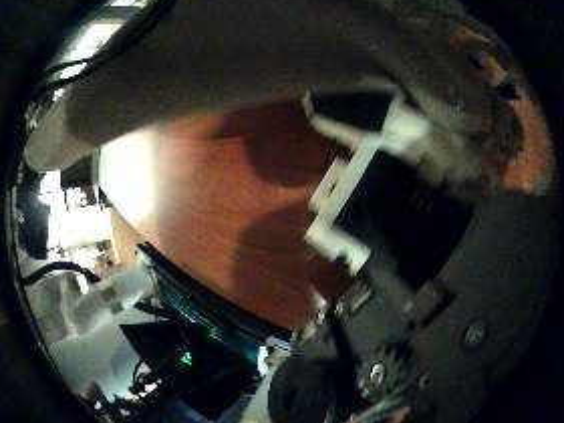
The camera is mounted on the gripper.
[request] quick q: the spot at pixel (307,162) under 10 cm from the cam? Answer yes or no.
[reply] Yes
[request] I'm trying to figure out how much farther back the spot at pixel (206,295) is than the spot at pixel (285,317). Any idea? In centimetres, please.
[reply] 14.7 cm
[request] Is the spot at pixel (148,202) or is the spot at pixel (244,248) the farther one from the camera?
[reply] The spot at pixel (148,202)
[request] Find the depth of the spot at pixel (160,214). In centimetres, please.
[reply] 14.4 cm
[request] From where this photo was taken, how far away is the spot at pixel (254,234)? In centimetres, please.
[reply] 9.8 cm
[request] Measure how far the spot at pixel (254,234) and the spot at pixel (148,202) are from each other. In centimetres, please.
[reply] 16.5 cm
[request] What's the distance between the spot at pixel (206,295) and the spot at pixel (285,317)? In centimetres, please.
[reply] 22.3 cm
